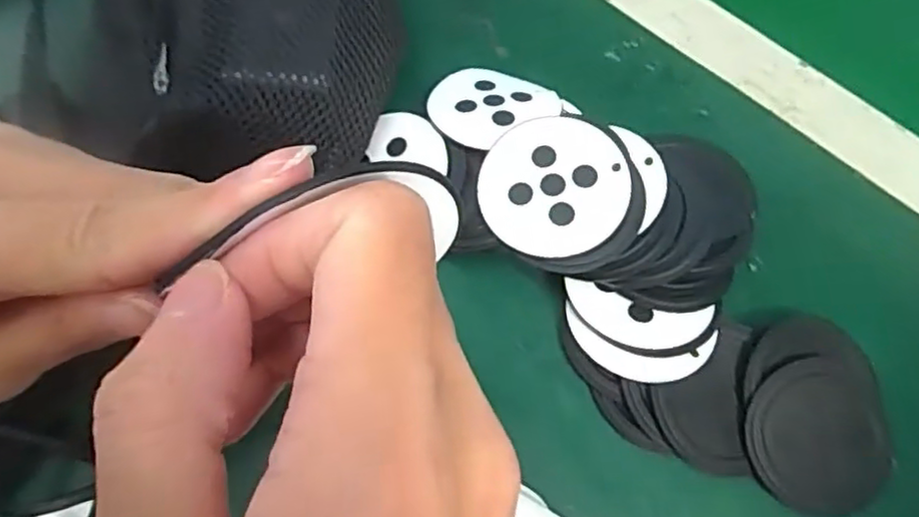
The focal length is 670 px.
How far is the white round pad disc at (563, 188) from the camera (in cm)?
28.4
